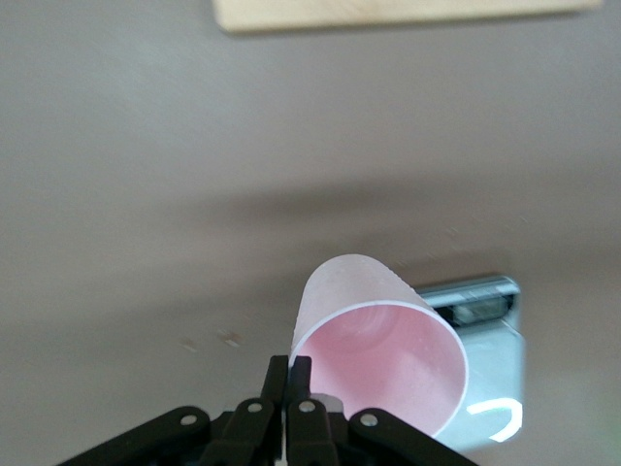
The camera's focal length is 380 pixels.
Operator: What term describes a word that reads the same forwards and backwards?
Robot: A palindrome
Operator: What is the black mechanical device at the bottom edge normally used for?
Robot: It is normally used for grasping and holding objects.
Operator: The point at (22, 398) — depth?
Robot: Seen from the camera, the point at (22, 398) lies at a depth of 364 mm.
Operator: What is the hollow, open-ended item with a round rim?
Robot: It is a pink cup.
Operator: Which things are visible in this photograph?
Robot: Pink cup, black gripper, shiny pale-blue object, light wooden-looking board
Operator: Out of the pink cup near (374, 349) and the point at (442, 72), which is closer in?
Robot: In this photo, of the pink cup near (374, 349) and the point at (442, 72), the one closer to the camera is the pink cup near (374, 349).
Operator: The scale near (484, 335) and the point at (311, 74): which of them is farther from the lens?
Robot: As for the scale near (484, 335) and the point at (311, 74), the farther away is the scale near (484, 335).
